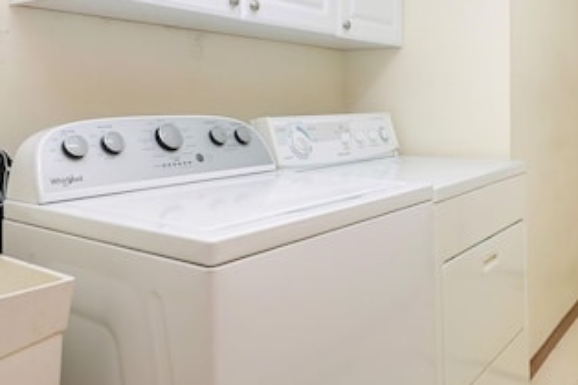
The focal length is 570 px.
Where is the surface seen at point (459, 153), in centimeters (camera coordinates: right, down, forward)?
(64, -15, 206)

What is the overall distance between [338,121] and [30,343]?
125 centimetres

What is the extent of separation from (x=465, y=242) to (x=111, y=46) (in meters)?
1.09

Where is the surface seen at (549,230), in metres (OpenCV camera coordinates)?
(1.14, 0.16, 2.37)

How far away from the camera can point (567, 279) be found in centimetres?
266

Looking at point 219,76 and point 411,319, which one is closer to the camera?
point 411,319

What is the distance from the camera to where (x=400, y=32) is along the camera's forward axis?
7.06 ft

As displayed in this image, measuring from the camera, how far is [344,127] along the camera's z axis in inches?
75.8

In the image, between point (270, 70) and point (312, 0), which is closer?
point (312, 0)

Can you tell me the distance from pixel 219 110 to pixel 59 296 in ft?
3.52

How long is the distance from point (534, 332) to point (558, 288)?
1.28 feet

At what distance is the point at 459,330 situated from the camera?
1.47 metres

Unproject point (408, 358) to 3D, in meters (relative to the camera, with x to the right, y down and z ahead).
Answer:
(0.26, 0.35, 1.25)

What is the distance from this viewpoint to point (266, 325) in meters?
0.90

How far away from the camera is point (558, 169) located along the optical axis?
247 cm

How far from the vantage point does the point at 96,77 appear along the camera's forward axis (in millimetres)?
1556

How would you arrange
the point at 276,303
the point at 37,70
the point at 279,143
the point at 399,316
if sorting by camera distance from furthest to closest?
1. the point at 279,143
2. the point at 37,70
3. the point at 399,316
4. the point at 276,303

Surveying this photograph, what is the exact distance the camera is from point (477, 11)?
1955 mm

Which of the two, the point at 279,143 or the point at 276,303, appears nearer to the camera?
the point at 276,303

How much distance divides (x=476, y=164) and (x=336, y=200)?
87 cm

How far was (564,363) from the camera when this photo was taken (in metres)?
2.31

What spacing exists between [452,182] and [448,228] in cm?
12

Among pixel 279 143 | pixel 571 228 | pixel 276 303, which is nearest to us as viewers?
pixel 276 303
